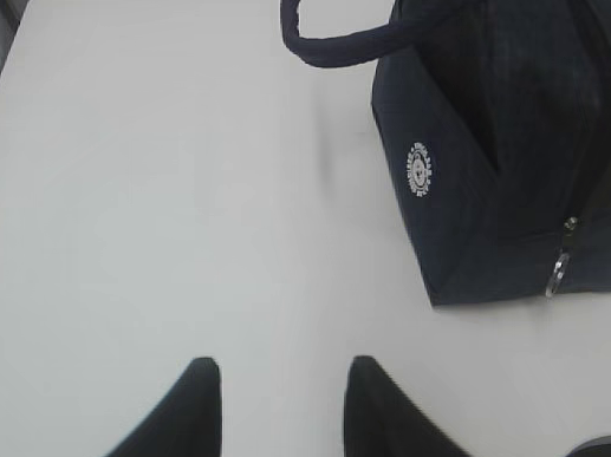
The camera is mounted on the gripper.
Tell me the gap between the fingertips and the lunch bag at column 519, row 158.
8.5 inches
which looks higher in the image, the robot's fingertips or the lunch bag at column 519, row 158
the lunch bag at column 519, row 158
